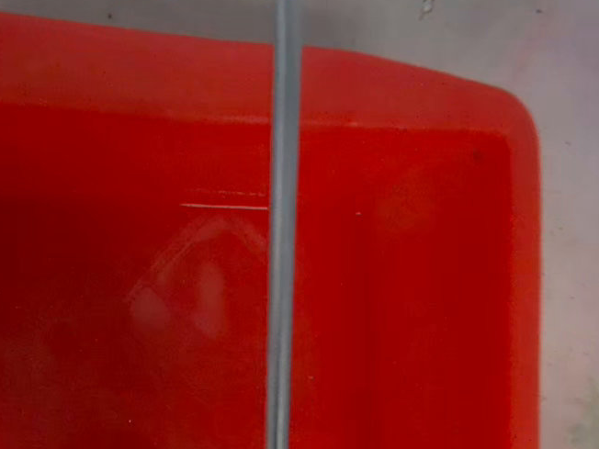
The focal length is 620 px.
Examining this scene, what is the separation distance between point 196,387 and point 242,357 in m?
0.013

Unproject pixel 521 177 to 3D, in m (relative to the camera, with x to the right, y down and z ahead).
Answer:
(0.039, -0.006, 0.114)

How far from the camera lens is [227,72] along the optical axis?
10.0cm

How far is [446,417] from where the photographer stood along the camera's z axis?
0.415 ft

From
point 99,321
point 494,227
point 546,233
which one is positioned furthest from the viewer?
point 546,233

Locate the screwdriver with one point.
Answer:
(283,316)

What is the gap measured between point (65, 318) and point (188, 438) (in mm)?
40

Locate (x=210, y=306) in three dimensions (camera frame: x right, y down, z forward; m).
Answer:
(-0.022, 0.020, 0.149)

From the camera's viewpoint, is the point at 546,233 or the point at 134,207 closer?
the point at 134,207

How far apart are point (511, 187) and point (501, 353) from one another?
27 millimetres

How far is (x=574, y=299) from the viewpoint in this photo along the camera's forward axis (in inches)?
7.43

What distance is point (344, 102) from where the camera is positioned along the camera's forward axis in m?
0.103

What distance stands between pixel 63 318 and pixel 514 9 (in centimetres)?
15.0

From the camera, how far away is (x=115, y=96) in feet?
0.310

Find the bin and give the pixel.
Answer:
[69, 45]

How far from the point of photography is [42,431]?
133 millimetres

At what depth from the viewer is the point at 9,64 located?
0.295 ft

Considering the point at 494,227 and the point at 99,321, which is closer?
the point at 494,227

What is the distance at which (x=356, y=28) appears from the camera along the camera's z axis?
176 mm
